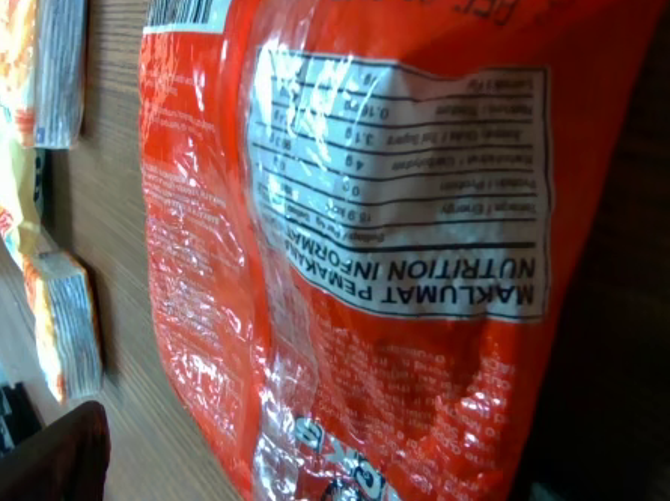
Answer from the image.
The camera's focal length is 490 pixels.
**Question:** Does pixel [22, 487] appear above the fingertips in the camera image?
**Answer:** No.

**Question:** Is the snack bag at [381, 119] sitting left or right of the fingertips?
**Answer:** Right.

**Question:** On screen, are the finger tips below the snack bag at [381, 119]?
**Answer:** Yes.

